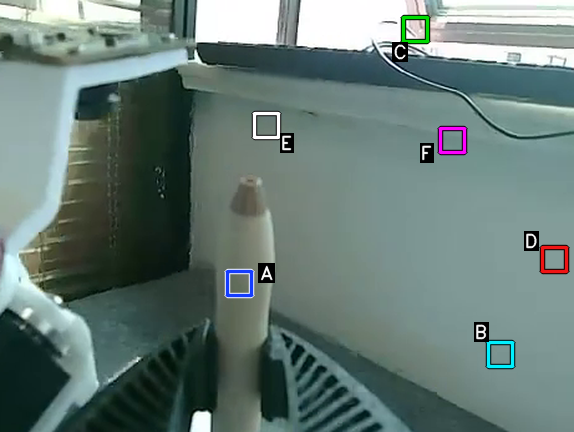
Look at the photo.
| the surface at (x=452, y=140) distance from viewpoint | 0.49 meters |
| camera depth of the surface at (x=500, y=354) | 0.48 meters |
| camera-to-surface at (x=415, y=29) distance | 0.96 meters |
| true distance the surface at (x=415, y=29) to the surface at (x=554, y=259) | 0.63 meters |
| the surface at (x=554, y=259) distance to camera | 0.44 meters |
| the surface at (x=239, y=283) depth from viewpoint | 0.11 meters |
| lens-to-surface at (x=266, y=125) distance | 0.67 meters |
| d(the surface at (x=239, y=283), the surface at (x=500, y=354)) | 0.43 meters |
